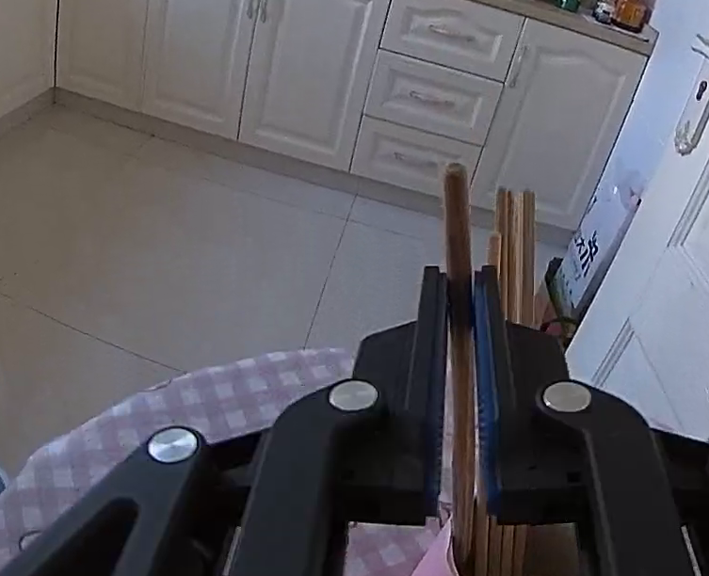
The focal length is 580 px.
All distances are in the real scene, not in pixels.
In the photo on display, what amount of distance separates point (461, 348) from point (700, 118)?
0.75 meters

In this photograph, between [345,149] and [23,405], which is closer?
[23,405]

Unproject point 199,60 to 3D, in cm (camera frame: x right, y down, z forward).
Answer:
(-53.2, -71.0, 176.3)

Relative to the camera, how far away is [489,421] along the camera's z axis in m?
0.08

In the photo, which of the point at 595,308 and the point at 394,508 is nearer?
the point at 394,508

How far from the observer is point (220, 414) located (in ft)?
1.21

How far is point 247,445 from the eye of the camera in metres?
0.09

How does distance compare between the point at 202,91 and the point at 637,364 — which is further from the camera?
the point at 202,91

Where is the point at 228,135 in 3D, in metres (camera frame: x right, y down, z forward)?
(-0.440, -0.501, 1.913)

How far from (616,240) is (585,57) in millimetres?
689

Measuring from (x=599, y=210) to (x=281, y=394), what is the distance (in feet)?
3.73

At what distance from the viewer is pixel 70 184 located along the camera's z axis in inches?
64.42

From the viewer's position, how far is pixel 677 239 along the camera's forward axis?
2.418ft

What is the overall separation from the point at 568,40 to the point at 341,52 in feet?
2.26

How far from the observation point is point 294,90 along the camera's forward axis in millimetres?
1769

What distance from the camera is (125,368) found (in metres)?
1.22

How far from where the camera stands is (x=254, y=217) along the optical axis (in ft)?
5.67

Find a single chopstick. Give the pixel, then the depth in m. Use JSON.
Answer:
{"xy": [457, 217], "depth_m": 0.136}
